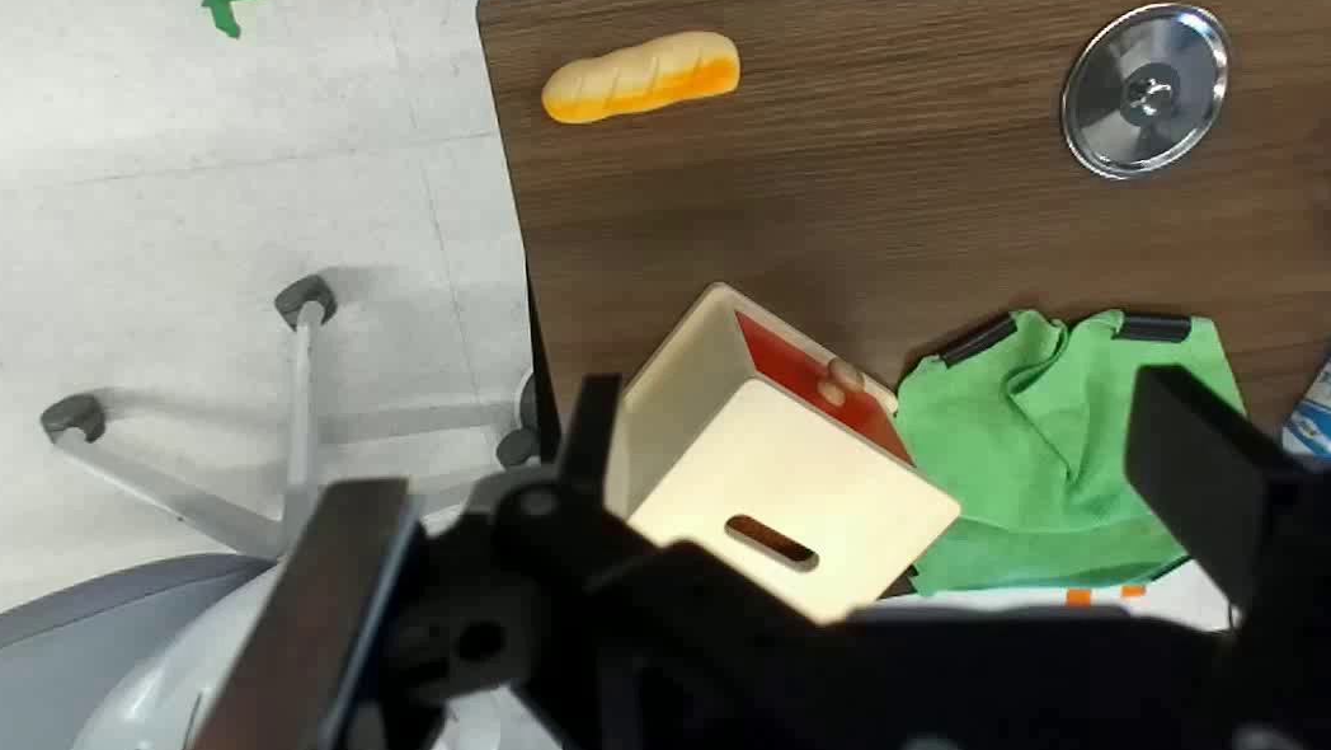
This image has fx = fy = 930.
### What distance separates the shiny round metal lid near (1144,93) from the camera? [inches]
I'd estimate 20.7 in.

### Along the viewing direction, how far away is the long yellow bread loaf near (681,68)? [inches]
It's 19.0 in away.

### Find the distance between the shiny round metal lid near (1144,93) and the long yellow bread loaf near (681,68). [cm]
My estimate is 26.3 cm.

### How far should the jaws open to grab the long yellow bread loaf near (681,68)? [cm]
3.3 cm

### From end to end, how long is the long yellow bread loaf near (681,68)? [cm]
10.4 cm, roughly.

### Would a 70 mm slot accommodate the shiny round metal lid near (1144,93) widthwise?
No

